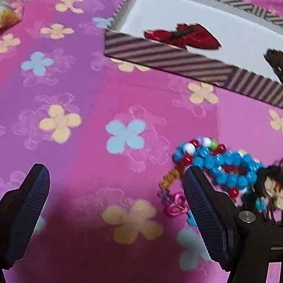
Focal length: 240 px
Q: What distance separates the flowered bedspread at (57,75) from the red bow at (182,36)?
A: Roughly 6 inches.
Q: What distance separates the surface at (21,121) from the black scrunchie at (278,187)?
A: Roughly 10 inches.
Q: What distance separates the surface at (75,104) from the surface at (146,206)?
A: Roughly 5 inches.
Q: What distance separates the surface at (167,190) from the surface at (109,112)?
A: Roughly 4 inches.
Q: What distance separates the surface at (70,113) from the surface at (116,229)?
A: Roughly 5 inches.
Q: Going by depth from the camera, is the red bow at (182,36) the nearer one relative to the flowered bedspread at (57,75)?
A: No.
